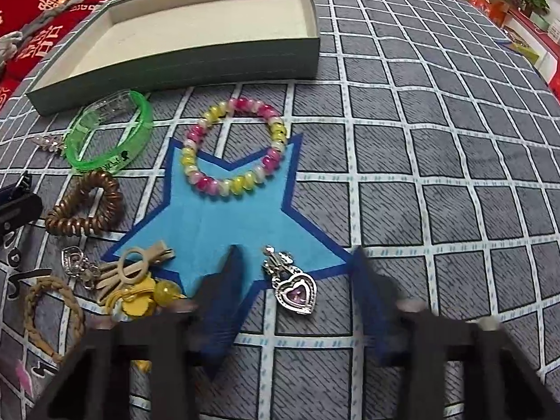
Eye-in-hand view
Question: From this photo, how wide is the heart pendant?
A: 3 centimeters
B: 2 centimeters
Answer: B

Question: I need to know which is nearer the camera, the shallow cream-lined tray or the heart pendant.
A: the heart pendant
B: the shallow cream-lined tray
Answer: A

